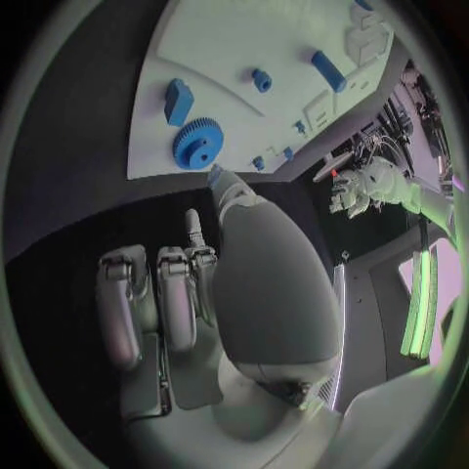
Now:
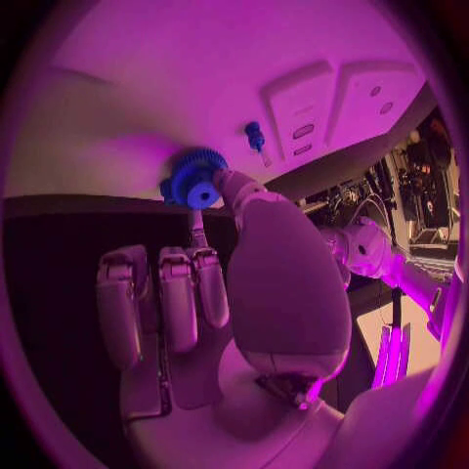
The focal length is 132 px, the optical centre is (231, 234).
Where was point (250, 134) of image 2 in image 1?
[299, 126]
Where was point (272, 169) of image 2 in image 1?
[307, 138]
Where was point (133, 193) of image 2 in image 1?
[237, 168]
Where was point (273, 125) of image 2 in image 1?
[307, 119]
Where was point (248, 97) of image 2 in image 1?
[298, 113]
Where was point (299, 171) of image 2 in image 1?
[322, 134]
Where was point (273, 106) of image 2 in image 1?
[308, 114]
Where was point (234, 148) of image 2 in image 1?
[290, 133]
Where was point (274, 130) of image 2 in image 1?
[307, 120]
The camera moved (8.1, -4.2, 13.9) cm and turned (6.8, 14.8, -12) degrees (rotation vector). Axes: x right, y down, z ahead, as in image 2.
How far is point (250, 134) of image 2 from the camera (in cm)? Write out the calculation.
Same point in image 1: (299, 126)
Lens distortion: too large to triangulate
Estimated depth ≈ 9.9 cm
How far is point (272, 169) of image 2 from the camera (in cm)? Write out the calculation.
Same point in image 1: (307, 138)
Lens distortion: too large to triangulate
Estimated depth ≈ 19.4 cm
